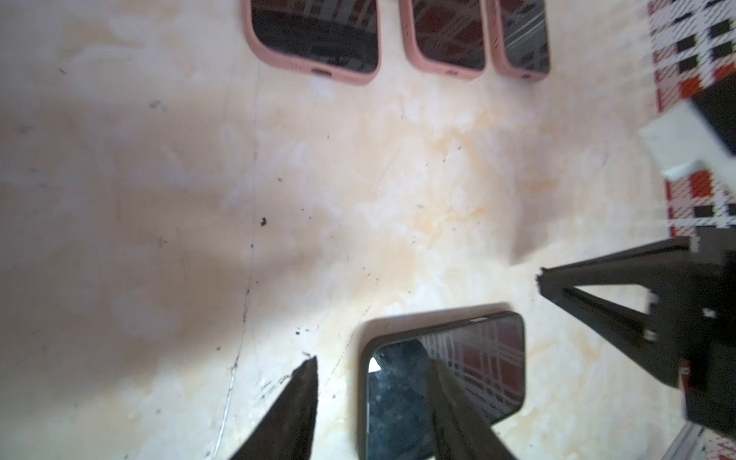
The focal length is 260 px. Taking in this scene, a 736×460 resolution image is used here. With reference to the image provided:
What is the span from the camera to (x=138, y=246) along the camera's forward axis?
109 mm

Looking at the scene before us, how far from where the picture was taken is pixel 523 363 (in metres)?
0.212

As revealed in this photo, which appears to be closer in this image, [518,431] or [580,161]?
[518,431]

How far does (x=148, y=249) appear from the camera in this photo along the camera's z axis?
0.362ft

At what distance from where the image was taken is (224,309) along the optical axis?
122 mm

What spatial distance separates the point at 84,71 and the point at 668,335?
293 millimetres

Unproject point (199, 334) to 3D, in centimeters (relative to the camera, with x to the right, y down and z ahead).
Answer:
(-7.9, 4.5, 11.7)

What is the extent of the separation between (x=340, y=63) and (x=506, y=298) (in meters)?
0.205

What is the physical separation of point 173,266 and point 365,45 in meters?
0.149

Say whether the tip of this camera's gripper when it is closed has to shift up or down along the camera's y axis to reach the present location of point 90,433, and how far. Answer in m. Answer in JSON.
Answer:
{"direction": "down", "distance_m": 0.023}

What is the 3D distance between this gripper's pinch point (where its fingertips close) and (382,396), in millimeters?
68

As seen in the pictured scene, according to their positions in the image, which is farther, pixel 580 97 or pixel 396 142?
pixel 580 97

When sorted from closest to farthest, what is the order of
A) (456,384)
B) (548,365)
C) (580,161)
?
(456,384) < (548,365) < (580,161)

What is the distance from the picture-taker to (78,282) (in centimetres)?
10.0

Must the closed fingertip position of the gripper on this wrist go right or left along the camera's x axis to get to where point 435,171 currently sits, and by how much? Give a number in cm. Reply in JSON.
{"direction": "right", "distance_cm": 4.6}

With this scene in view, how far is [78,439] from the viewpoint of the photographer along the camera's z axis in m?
0.098

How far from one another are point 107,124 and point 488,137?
0.234 m

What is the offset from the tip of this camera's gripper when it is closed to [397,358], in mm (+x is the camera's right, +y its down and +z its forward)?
(15, 23, 61)

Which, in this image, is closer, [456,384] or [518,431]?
[456,384]

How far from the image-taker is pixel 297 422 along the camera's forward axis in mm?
71

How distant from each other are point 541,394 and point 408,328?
0.542ft

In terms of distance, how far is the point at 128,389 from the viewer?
105mm

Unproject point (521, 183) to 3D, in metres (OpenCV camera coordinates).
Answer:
(0.133, -0.037, 0.234)

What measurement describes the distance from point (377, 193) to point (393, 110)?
0.054 metres

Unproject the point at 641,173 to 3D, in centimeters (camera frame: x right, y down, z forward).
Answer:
(38.1, -7.1, 36.8)

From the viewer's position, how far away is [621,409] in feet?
1.019

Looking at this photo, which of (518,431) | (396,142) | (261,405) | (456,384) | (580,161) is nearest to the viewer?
(456,384)
